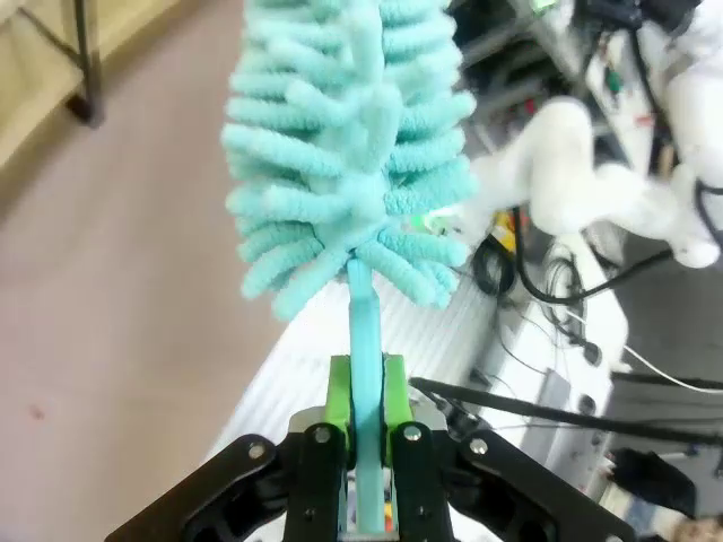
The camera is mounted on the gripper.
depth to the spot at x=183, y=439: 51.9 cm
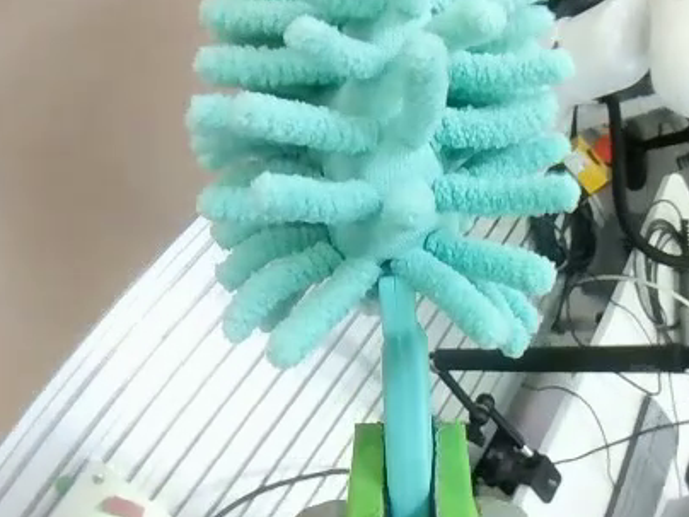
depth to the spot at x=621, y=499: 81.4 cm
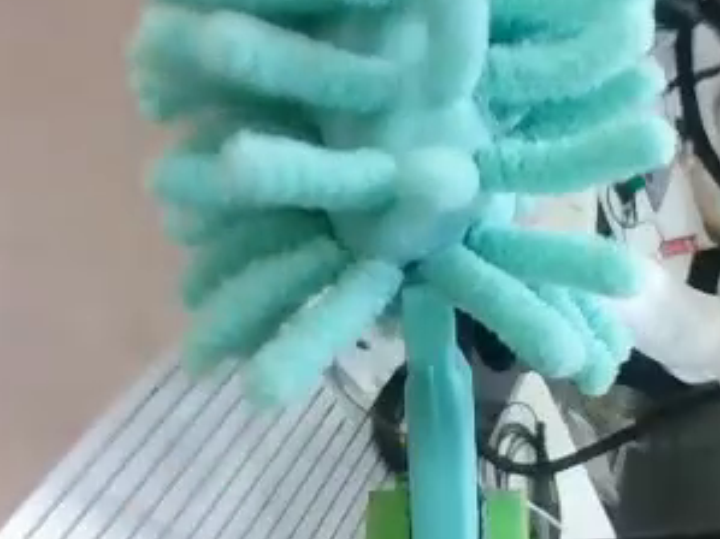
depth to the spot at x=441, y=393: 12.3 cm
